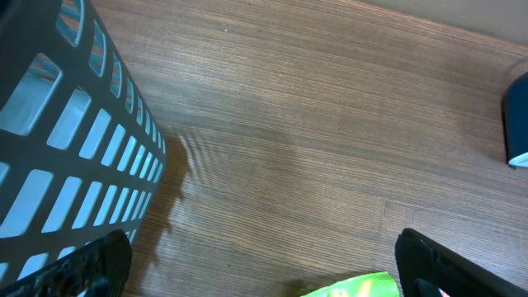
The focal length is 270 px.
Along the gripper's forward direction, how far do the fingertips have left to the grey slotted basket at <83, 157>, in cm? 4.7
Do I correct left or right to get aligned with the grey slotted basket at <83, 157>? left
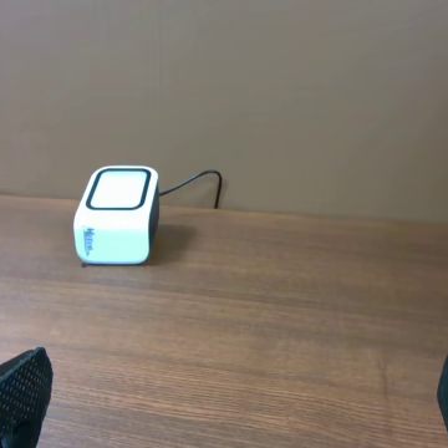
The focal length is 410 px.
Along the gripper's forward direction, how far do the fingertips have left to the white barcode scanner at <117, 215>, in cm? 36.7
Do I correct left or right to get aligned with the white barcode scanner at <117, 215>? left
